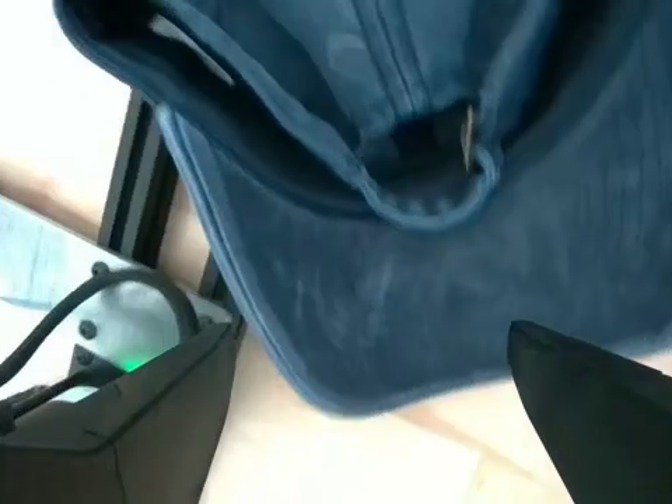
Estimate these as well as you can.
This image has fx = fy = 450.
Which is the closer of the two, the spot at pixel (14, 268) or the spot at pixel (606, 398)? Answer: The spot at pixel (606, 398).
How far away from the viewer does the spot at pixel (184, 290) sit? Answer: Approximately 7.5 inches.
Report the depth value at the spot at pixel (79, 137). Answer: Approximately 8.0 inches.
Any idea how far the spot at pixel (14, 268) is from the spot at pixel (405, 462)? Answer: Approximately 8.1 inches.
Please estimate how far the spot at pixel (112, 216) lies from the spot at pixel (606, 398). Answer: Approximately 7.4 inches.
What is the depth value of the spot at pixel (112, 216)? Answer: Approximately 7.6 inches.
Give me the depth of the spot at pixel (111, 213). Answer: Approximately 7.6 inches.
